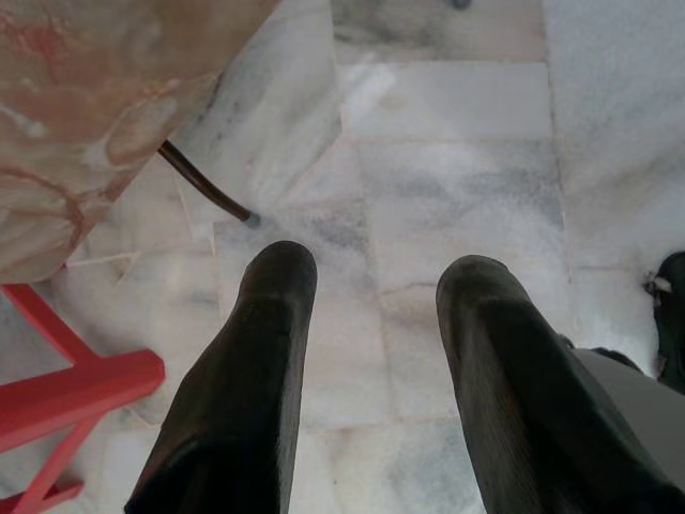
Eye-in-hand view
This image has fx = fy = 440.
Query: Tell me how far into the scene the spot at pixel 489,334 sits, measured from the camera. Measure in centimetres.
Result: approximately 7.2 centimetres
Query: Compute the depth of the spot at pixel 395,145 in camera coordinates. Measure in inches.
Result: approximately 26.2 inches
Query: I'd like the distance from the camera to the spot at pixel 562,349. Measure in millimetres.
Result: approximately 67 millimetres
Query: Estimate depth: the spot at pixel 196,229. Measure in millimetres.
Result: approximately 741 millimetres
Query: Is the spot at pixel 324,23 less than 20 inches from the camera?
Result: no
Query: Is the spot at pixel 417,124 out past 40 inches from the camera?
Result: no
